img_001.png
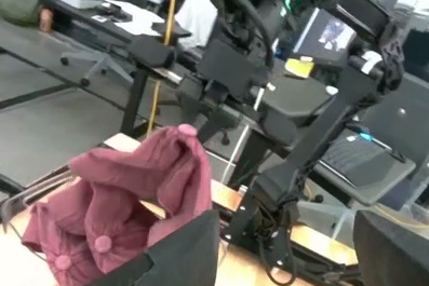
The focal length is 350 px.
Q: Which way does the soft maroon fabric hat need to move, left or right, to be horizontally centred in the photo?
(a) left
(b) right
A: (b) right
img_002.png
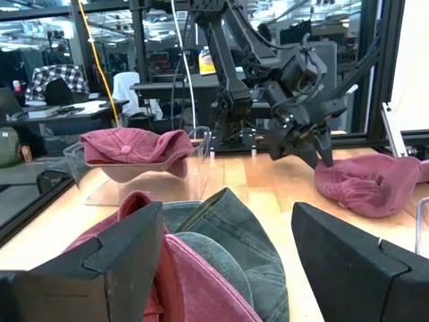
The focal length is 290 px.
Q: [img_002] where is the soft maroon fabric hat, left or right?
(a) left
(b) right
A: (b) right
